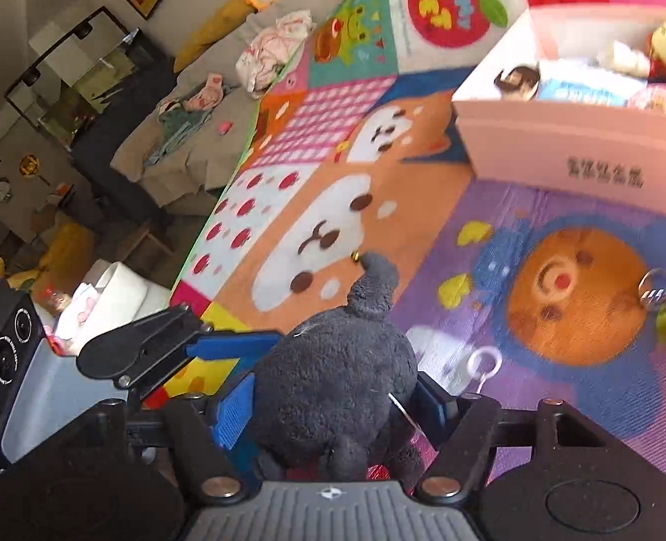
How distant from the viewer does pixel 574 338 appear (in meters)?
0.152

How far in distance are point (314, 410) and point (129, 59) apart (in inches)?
120.40

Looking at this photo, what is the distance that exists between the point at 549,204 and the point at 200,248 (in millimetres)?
405

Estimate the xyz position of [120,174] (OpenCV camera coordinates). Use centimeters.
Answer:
(-135.0, -62.7, 204.8)

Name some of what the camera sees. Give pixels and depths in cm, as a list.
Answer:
- black plush toy (333, 391): 10.8 cm

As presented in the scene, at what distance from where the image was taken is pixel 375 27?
0.458 m

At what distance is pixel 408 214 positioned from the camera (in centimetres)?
27.7

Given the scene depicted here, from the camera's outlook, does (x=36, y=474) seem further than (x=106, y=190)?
No

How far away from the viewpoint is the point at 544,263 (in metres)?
0.186

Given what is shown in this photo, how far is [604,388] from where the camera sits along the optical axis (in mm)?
129

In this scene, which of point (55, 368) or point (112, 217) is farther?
point (112, 217)

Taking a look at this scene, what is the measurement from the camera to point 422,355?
0.196 m

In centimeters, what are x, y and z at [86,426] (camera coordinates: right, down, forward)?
(-5.8, 3.6, 6.8)

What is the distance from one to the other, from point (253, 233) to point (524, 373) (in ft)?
1.035

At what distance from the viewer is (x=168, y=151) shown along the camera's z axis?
63.18 inches

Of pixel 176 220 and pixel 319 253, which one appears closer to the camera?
pixel 319 253

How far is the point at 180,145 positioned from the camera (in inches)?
58.69

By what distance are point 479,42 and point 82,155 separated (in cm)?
238.4
